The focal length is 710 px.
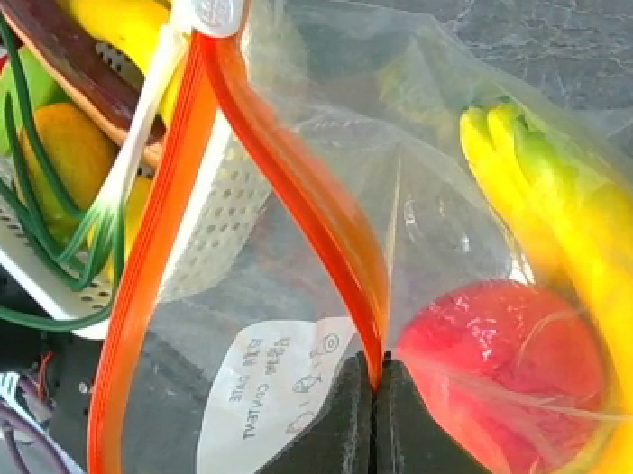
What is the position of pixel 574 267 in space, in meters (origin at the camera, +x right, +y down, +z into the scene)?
(0.087, 0.010, 0.231)

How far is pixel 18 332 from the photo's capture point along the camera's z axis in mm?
549

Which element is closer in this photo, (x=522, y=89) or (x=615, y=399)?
(x=615, y=399)

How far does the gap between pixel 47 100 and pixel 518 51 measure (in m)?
0.33

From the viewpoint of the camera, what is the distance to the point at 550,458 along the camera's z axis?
23.6 cm

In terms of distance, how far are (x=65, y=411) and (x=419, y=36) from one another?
0.39 m

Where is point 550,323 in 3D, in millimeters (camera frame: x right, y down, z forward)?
(83, 31, 242)

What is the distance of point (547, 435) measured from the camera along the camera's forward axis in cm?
23.6

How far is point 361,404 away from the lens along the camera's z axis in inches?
4.51

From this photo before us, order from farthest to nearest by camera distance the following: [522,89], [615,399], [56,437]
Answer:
1. [56,437]
2. [522,89]
3. [615,399]

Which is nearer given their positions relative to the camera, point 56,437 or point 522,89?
point 522,89

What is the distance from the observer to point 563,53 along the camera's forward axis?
34.0 centimetres

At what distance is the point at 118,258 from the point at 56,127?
5.14 inches

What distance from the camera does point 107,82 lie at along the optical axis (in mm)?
446

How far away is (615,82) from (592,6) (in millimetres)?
39

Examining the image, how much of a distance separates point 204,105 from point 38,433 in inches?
20.09

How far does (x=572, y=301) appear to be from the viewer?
0.24 meters

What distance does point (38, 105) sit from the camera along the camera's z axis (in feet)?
1.69

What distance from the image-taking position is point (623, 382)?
9.06 inches

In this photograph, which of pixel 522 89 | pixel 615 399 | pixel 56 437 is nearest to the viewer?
pixel 615 399

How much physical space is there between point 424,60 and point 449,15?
2.7 cm

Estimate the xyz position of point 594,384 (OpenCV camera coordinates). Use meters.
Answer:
(0.097, 0.052, 0.236)
